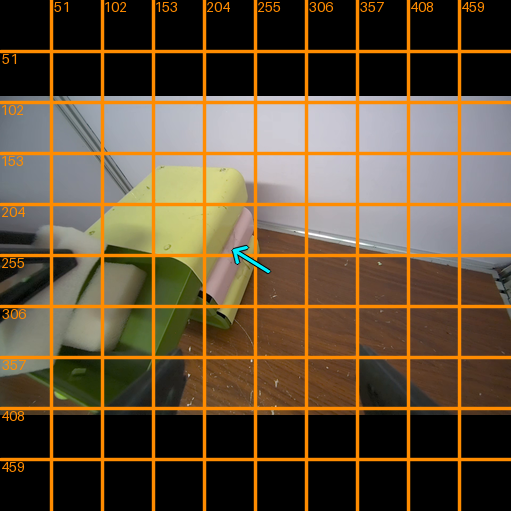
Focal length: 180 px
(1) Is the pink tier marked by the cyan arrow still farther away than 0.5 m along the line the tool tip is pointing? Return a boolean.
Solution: false
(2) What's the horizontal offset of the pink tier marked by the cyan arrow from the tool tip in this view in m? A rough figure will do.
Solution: left by 0.06 m
